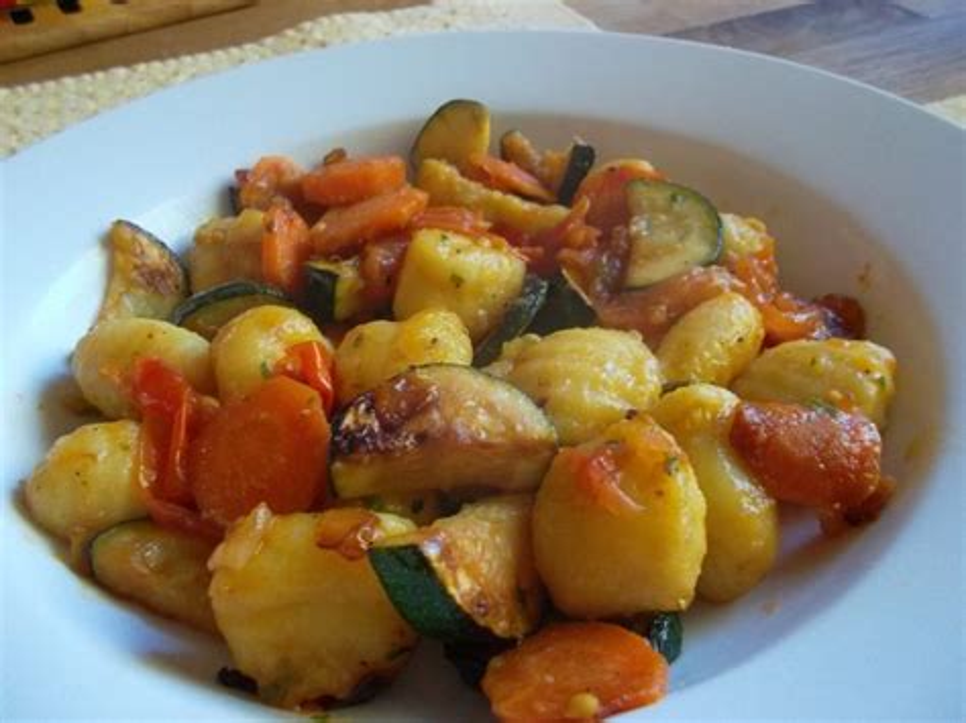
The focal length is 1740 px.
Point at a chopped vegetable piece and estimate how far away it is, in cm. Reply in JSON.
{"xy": [465, 573], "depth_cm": 26.9}
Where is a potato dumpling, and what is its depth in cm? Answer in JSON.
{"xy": [722, 491], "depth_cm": 29.0}
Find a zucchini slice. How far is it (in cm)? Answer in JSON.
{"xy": [441, 434], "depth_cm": 28.6}
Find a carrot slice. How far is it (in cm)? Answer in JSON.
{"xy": [810, 453], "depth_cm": 29.3}
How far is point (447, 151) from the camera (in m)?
0.385
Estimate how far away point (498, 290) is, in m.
0.342
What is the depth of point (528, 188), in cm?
37.7
